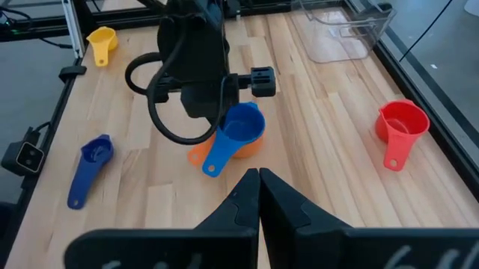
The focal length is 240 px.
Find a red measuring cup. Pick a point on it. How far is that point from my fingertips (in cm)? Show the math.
Where the fingertips would meet: at (261, 177), depth ≈ 10.9 cm
Red measuring cup: at (403, 120), depth ≈ 45.7 cm
Forward = object depth - fingertip depth = 45.7 - 10.9 = 34.8 cm
Right of the fingertips ≈ 30.2 cm
Down from the fingertips ≈ -4.8 cm
Distance = √(forward² + right² + down²) = √(34.8² + 30.2² + (-4.8)²) = 46.3 cm
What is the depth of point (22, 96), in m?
0.554
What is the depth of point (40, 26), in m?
0.680
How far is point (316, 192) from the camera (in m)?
0.400
